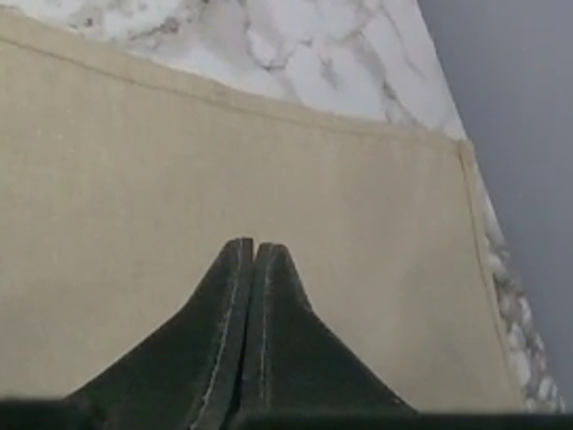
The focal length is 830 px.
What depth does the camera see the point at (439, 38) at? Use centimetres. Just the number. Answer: 58.6
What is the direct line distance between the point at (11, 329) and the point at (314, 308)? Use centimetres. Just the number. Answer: 15.1
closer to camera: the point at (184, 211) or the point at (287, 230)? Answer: point at (184, 211)
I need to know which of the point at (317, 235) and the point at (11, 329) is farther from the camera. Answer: point at (317, 235)
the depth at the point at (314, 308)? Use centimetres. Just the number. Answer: 36.3
